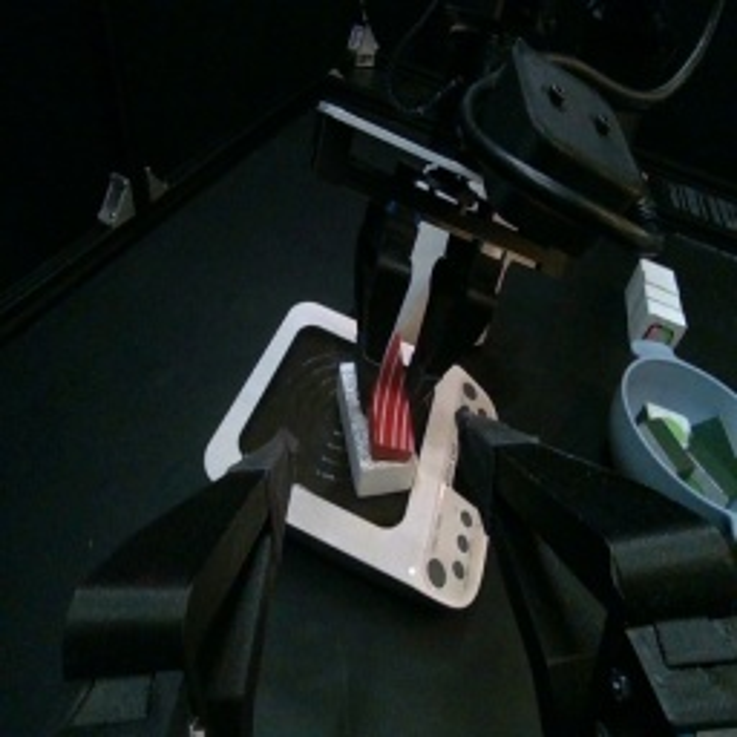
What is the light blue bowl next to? A white block-like object
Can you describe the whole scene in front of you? On a dark surface, a white-framed device with a dark panel and round buttons sits in the middle, with a white block and a red striped piece above the panel. Another black robot gripper reaches down to the red piece from above. To the right, a light blue bowl holds green pieces, and a white block-like object is beside it.
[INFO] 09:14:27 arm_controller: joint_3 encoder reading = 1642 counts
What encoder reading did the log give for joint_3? The log gave a joint_3 encoder reading of 1642 counts.
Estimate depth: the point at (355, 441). Around 27.2 centimetres.
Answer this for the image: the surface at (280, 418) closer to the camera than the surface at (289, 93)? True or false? True.
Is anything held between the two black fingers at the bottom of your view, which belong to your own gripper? No, they look open and empty
